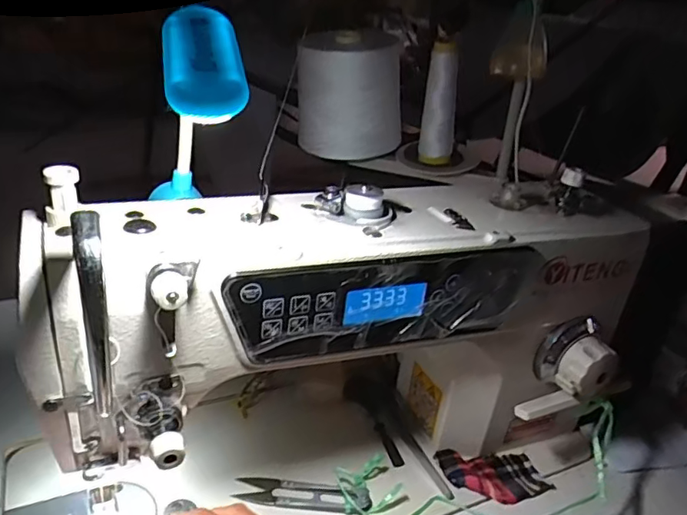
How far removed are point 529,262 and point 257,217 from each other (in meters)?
0.188

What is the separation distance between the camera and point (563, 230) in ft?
1.270

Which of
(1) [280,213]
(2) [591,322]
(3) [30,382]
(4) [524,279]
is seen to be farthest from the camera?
(2) [591,322]

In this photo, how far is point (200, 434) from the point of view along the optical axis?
46.5cm

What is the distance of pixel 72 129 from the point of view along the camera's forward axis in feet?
7.232

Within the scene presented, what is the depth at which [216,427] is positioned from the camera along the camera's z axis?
1.550ft

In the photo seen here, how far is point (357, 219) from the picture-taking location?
1.140 feet

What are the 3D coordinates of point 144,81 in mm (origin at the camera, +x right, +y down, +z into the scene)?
(-734, -649, 2042)

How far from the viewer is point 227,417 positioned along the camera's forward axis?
48.4 centimetres

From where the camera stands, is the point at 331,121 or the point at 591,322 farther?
the point at 331,121

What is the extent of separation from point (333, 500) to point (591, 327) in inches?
9.50

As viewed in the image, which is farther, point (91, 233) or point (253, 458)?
point (253, 458)

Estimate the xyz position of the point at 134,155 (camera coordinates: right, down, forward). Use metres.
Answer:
(-0.808, -0.394, 2.148)

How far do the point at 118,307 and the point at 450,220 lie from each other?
0.210 metres

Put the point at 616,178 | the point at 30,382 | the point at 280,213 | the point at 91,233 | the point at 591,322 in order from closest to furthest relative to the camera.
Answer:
the point at 91,233, the point at 30,382, the point at 280,213, the point at 591,322, the point at 616,178

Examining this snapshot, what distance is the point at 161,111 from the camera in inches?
81.13

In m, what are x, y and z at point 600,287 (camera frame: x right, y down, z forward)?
(0.197, 0.023, 0.425)

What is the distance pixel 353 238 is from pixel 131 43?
1984 mm

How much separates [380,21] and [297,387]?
2.260 m

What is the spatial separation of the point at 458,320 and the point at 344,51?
18.44 inches

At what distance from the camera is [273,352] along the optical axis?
1.068 feet

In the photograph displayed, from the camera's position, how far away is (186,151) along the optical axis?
37.0 centimetres

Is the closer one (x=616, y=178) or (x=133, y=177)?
(x=616, y=178)
